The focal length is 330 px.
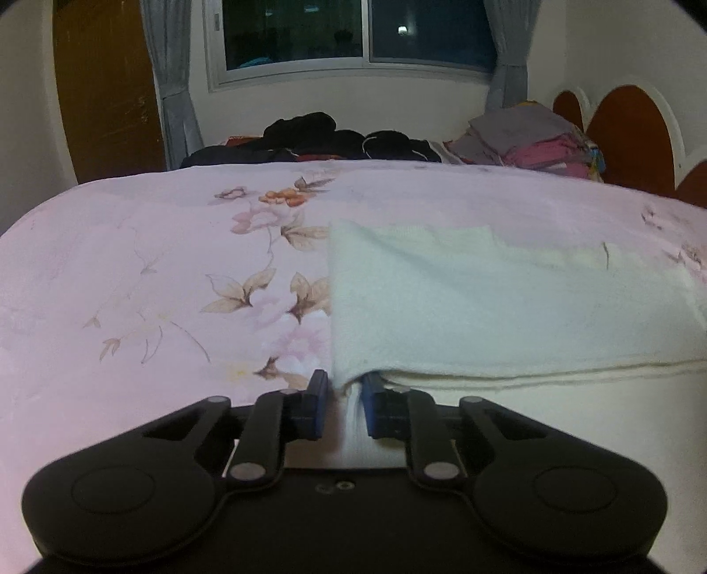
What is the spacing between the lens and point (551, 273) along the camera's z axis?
23.3 cm

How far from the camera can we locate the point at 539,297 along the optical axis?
209 millimetres

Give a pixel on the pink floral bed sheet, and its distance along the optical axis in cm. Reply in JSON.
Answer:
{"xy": [133, 265], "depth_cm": 25.0}

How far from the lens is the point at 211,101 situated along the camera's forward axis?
5.037ft

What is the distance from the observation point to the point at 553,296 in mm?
210

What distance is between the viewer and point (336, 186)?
354mm

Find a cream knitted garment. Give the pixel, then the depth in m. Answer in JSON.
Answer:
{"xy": [486, 300], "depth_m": 0.204}

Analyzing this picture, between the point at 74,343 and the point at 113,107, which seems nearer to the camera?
the point at 74,343

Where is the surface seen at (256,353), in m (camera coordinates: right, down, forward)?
(-0.051, 0.031, 0.179)

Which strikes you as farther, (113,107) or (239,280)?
(113,107)

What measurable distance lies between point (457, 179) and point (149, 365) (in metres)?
0.388

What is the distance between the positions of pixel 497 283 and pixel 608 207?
13.26 inches

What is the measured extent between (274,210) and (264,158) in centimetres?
84.1

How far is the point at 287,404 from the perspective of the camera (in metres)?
0.100

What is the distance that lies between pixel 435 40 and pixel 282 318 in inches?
77.97

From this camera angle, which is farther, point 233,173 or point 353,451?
point 233,173

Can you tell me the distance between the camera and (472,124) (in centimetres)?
146.3

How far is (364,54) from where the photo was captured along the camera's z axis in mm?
1464

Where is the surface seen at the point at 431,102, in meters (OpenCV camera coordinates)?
(0.485, -1.127, 1.593)
